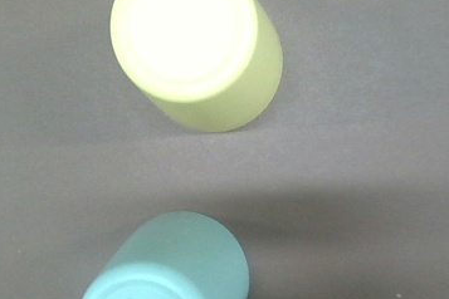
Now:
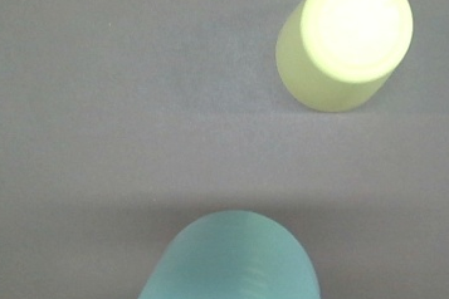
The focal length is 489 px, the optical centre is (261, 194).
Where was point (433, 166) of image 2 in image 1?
[349, 189]
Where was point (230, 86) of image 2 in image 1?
[94, 109]
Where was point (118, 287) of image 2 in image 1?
out of view
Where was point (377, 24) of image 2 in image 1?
[208, 22]
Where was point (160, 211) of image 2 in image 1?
[27, 263]
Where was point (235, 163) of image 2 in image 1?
[109, 201]
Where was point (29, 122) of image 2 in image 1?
out of view
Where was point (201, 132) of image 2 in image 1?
[66, 167]
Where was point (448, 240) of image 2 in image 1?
[375, 279]
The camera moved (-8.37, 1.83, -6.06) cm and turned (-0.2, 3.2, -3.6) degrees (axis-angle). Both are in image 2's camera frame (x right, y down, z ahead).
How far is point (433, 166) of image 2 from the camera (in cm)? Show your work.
Match in image 1: (349, 189)
Lens distortion: small
Without the rotation = (349, 189) rotated by (0.2, -3.2, 3.6) degrees = (321, 192)
Shift in x = 321 - 433 = -112 px
Pixels from centre = 321 - 261 = 60 px
Depth = (focal length * move right - pixels from centre * move ahead) / shift = (489 * (-8.37) - 60 * (-6.06)) / (-112) = (-4092.93 - (-363.6)) / (-112) = -3729.33 / (-112) = 33.3 cm
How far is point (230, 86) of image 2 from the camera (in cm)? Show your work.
Match in image 1: (94, 109)
Lens distortion: small
Without the rotation = (94, 109) rotated by (0.2, -3.2, 3.6) degrees = (69, 94)
Shift in x = 69 - 230 = -161 px
Pixels from centre = 69 - 261 = -192 px
Depth = (focal length * move right - pixels from centre * move ahead) / shift = (489 * (-8.37) - (-192) * (-6.06)) / (-161) = (-4092.93 - 1163.52) / (-161) = -5256.45 / (-161) = 32.6 cm
